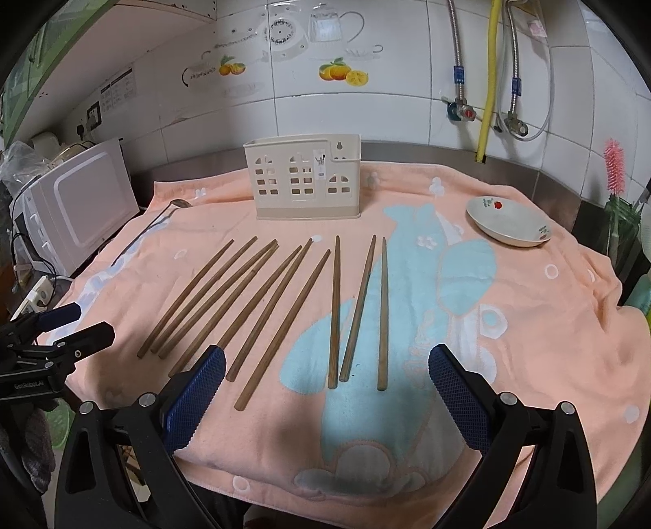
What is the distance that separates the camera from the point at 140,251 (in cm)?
38.3

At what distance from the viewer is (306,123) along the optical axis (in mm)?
463

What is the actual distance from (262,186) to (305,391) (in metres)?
0.342

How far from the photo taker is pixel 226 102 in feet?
1.429

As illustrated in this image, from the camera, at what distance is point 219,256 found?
358mm

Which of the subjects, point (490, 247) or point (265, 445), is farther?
point (490, 247)

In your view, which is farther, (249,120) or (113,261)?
(249,120)

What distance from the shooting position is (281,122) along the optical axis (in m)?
0.466

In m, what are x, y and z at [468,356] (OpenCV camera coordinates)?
(0.138, 0.076, 0.205)

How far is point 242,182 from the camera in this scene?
51.3 cm

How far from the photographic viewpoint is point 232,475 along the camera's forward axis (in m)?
0.137

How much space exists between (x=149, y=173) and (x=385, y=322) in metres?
0.707

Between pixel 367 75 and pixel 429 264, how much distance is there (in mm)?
396

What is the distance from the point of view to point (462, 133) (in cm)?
42.0

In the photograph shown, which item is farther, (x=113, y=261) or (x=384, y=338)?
(x=113, y=261)

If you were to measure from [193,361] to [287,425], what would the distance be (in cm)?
11.7

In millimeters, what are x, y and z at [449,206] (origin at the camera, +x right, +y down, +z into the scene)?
(257, -146, 457)

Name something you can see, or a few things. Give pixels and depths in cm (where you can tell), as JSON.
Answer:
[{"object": "peach towel", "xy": [549, 325]}, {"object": "white microwave", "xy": [77, 207]}, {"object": "metal slotted spoon", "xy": [180, 203], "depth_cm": 49.2}, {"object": "small white dish", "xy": [509, 221], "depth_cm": 39.5}, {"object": "yellow hose", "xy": [491, 81]}, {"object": "cream utensil holder", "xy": [303, 183], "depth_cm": 39.4}]
